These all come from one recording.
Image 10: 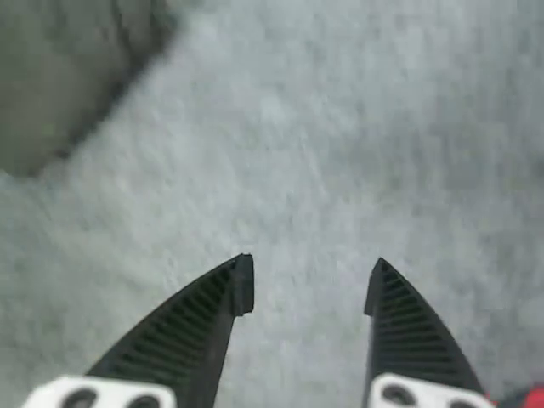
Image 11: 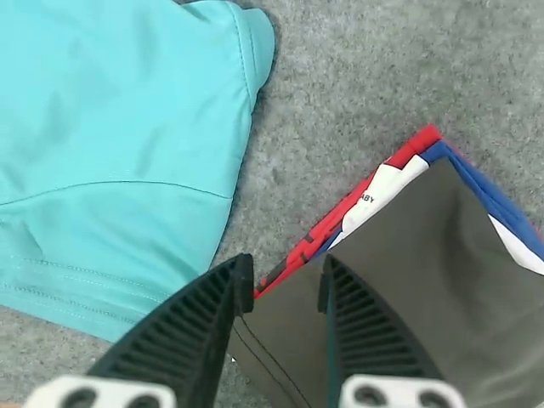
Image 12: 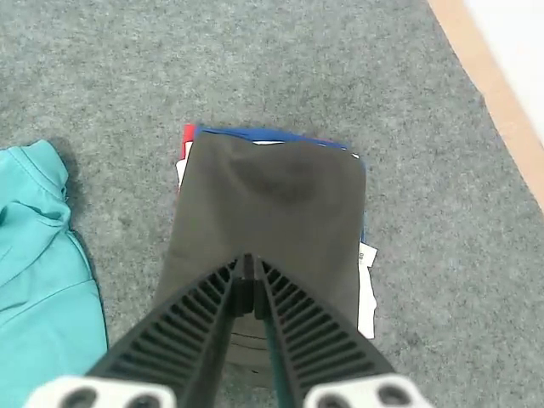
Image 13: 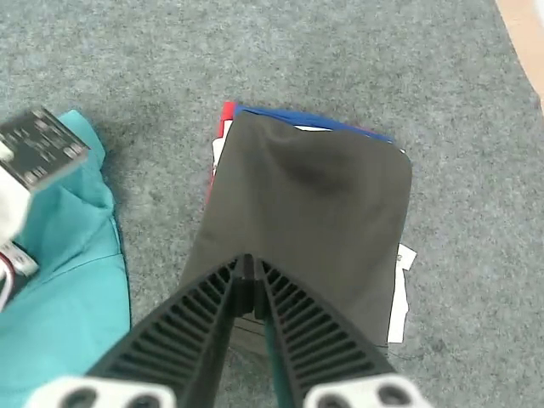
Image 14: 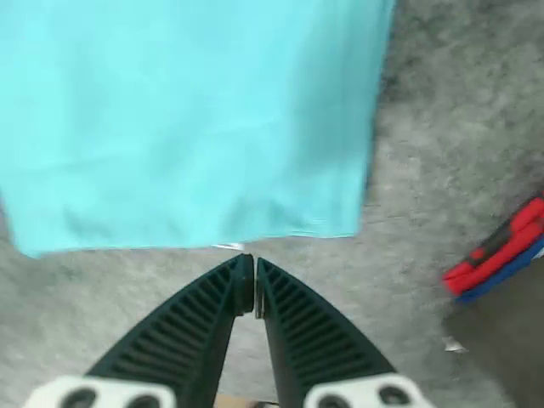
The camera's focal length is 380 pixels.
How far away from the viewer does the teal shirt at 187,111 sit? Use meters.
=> 0.180 metres.
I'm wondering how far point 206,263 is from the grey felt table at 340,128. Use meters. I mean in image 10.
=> 0.098 metres.
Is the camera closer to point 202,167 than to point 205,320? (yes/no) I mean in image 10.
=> No.
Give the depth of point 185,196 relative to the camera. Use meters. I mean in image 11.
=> 0.249 metres.
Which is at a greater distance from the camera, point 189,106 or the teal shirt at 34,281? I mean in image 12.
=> Point 189,106.
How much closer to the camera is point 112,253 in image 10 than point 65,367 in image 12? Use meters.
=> 0.089 metres.
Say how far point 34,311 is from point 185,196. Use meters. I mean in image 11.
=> 0.125 metres.
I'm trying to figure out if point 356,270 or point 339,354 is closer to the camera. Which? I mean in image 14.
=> Point 339,354.
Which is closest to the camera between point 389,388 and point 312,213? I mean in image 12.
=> Point 389,388.
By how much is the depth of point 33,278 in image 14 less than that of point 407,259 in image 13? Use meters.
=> 0.048 metres.
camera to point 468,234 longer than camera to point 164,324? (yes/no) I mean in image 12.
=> Yes.
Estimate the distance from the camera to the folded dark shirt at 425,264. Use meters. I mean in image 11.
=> 0.210 metres.
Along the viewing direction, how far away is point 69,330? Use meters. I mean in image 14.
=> 0.238 metres.
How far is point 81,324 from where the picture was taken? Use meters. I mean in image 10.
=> 0.218 metres.
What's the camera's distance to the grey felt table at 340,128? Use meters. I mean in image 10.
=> 0.180 metres.
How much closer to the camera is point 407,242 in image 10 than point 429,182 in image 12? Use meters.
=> 0.199 metres.
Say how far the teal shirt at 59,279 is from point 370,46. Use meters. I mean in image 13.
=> 0.352 metres.
